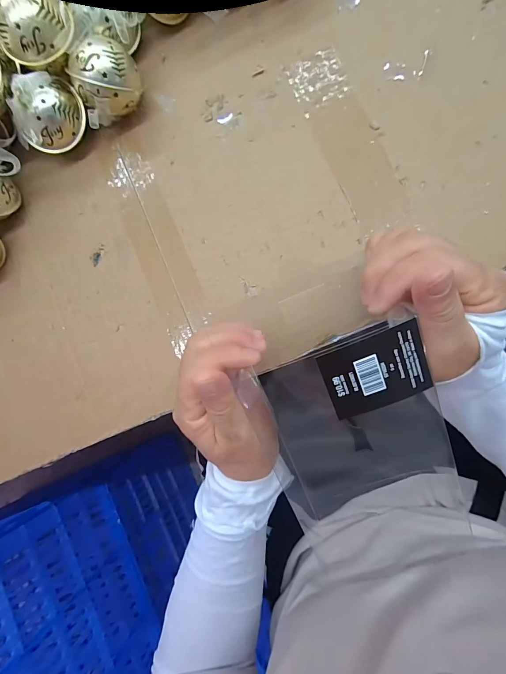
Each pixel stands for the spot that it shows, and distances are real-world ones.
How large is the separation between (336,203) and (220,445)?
21.3cm

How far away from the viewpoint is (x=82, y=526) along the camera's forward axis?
23.81 inches

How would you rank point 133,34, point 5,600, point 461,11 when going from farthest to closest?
1. point 5,600
2. point 133,34
3. point 461,11

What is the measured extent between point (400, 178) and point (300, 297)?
0.13m

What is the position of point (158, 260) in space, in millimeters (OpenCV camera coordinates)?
(-86, -70, 291)

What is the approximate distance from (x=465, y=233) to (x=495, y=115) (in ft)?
0.32

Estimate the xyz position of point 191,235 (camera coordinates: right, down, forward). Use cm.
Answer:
(-5.5, -9.1, 28.8)

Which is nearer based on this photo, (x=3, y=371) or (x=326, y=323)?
(x=326, y=323)

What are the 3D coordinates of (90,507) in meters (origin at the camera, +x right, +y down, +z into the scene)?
(-0.326, 0.343, 0.643)

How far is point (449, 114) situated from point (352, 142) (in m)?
0.08

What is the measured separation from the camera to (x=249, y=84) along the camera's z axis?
286mm

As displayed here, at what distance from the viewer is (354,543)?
28.0cm

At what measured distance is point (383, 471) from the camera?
30.9 centimetres

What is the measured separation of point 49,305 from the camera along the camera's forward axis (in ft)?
1.00

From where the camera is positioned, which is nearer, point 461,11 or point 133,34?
point 461,11

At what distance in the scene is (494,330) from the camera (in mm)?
173

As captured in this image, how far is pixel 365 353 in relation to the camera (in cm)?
17.3

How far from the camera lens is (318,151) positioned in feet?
0.89

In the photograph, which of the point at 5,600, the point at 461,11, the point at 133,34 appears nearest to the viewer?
the point at 461,11

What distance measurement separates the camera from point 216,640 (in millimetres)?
236

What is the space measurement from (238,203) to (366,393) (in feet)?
0.65

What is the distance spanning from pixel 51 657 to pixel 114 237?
0.60 meters
